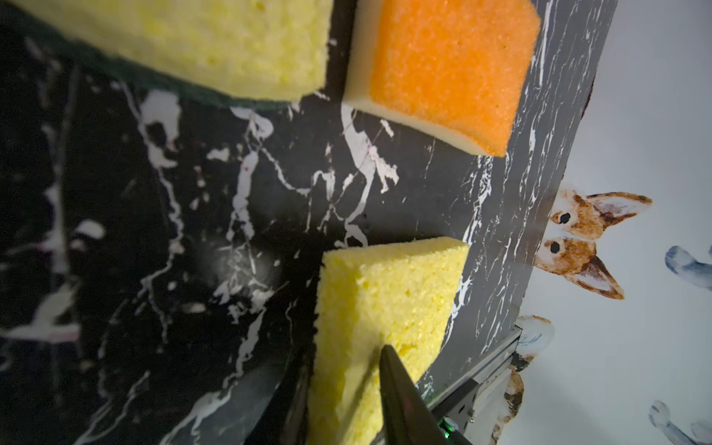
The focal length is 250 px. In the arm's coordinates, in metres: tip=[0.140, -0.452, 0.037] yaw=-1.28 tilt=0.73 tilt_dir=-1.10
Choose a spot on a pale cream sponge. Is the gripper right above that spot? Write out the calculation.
Pale cream sponge: at (386, 289)
Where the gripper would land: (348, 357)
Error right in the picture ~ 0.011 m
Error up in the picture ~ 0.029 m
Picture right, in the arm's axes = (cos(yaw), sin(yaw)) = (cos(-1.28), sin(-1.28)) = (0.287, -0.958)
Picture up, in the arm's axes = (-sin(yaw), cos(yaw)) = (0.958, 0.287)
Move = error right * picture right + error up * picture up = 0.011 * (0.287, -0.958) + 0.029 * (0.958, 0.287) = (0.031, -0.002) m
Target = tip + move = (0.140, -0.452) + (0.031, -0.002) = (0.171, -0.454) m
Distance to move = sqrt(0.031**2 + (-0.002)**2) = 0.031 m
Lined up (within 0.02 m)? 0.031 >= 0.02, so no
